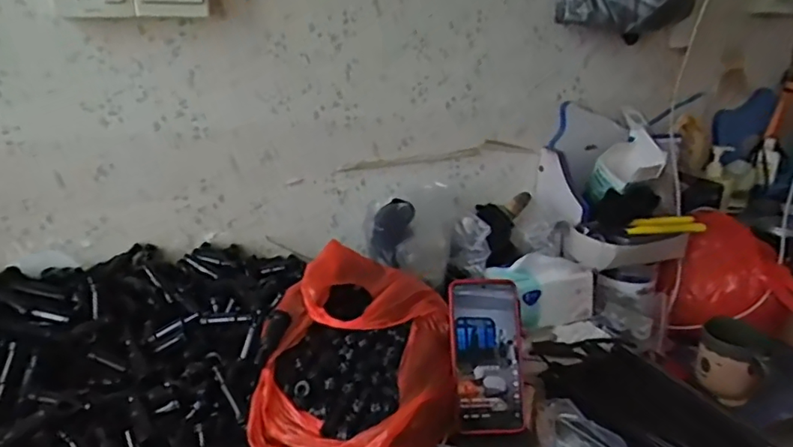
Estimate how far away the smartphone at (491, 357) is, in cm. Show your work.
Edge pixels: (482, 278), (491, 434)
True size across the line of sight ≈ 17.3 cm
Apparent size = √((491 - 482)² + (434 - 278)²) = 156 px
Focal length ≈ 550 px
Distance from the camera = focal length · true size / apparent size = 550 · 17.3 / 156 = 61.0 cm
